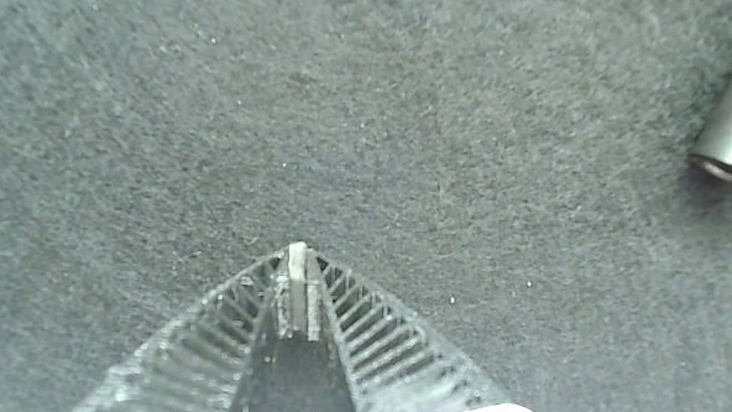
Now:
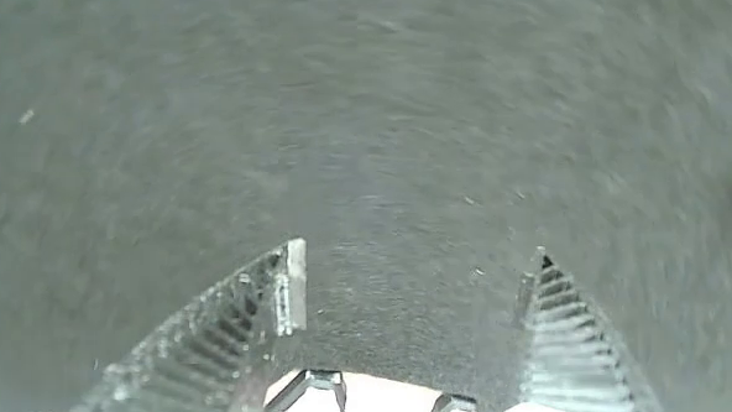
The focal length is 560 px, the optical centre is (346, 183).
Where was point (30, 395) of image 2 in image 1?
out of view
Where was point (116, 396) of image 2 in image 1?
on the gripper
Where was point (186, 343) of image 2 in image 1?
on the gripper
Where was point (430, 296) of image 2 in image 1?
out of view
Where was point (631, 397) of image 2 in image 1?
on the gripper
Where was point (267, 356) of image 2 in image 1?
on the gripper
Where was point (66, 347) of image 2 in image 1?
out of view
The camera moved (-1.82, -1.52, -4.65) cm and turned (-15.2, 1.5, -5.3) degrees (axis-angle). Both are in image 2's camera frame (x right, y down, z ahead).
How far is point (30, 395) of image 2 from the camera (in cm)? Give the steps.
Same point in image 1: out of view, so can't triangulate
Depth by eye ≈ 20.4 cm
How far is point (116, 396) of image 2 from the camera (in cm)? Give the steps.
Same point in image 1: it moves with the camera, so can't triangulate
Depth by eye ≈ 8.4 cm
